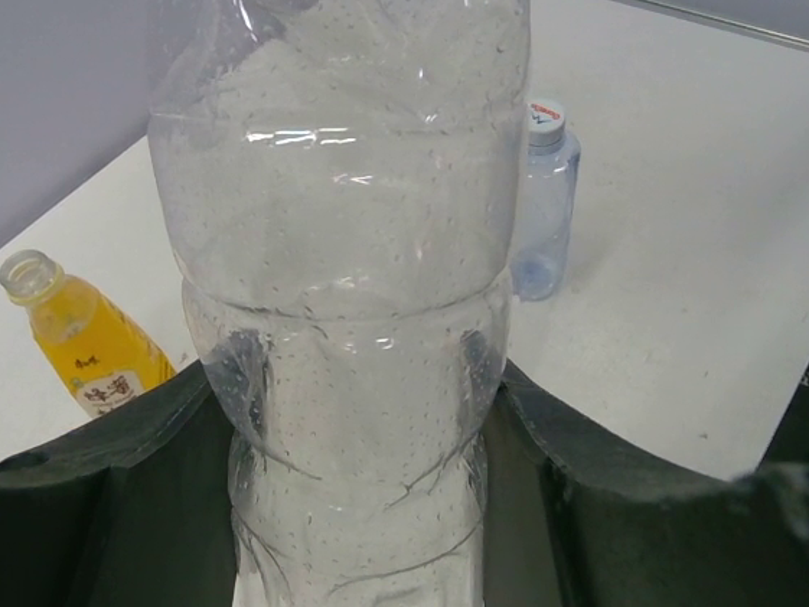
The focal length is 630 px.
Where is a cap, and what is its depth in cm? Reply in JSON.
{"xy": [547, 114], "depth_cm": 40.0}
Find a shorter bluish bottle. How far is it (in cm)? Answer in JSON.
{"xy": [551, 172], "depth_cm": 42.3}
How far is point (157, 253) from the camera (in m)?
0.631
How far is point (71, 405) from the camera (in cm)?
53.9
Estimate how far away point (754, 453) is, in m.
0.438
